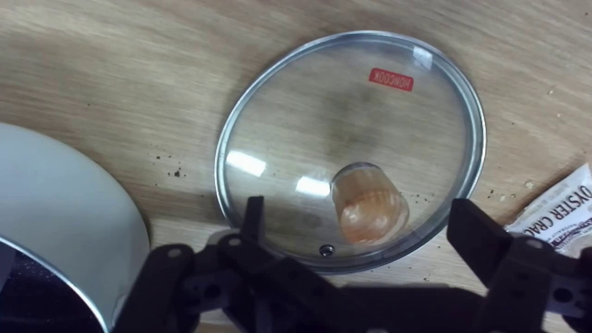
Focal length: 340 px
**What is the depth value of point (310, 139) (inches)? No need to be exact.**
Roughly 8 in.

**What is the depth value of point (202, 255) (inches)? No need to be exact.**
Roughly 5 in.

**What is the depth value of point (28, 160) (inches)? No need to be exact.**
Roughly 6 in.

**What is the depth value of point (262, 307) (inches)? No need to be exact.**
Roughly 4 in.

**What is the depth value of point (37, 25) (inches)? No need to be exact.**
Roughly 7 in.

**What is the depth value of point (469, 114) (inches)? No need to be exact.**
Roughly 8 in.

